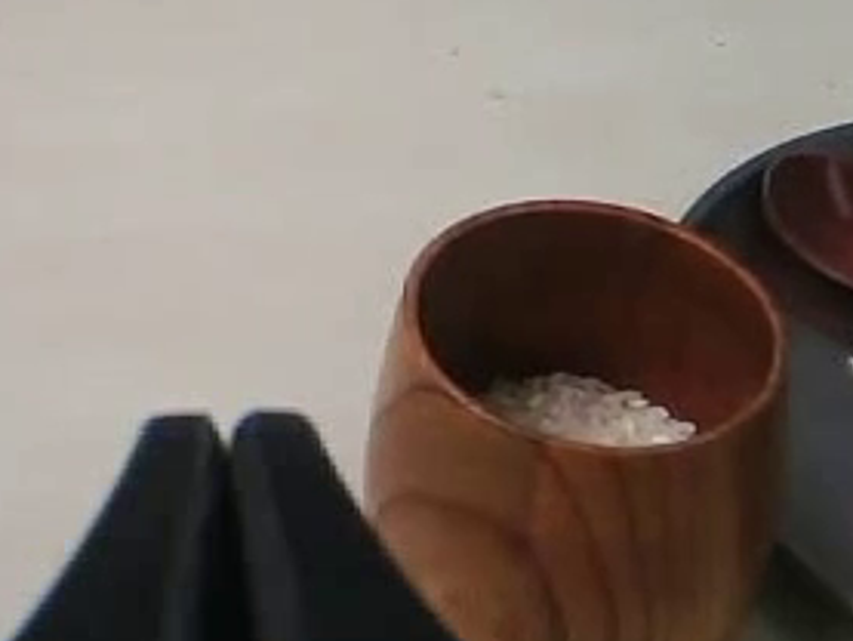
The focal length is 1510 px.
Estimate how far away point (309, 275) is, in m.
0.40
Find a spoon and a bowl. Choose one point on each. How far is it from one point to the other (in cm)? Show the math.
Spoon: pixel (839, 211), depth ≈ 39.9 cm
Bowl: pixel (592, 565), depth ≈ 25.1 cm
Gap in the image plane ≈ 11.3 cm
Depth gap = 39.9 − 25.1 = 14.8 cm
Distance = √(gap in the image plane² + depth gap²) = √(11.3² + 14.8²) = 18.6 cm
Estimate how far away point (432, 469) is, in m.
0.26
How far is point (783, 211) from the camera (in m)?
0.40
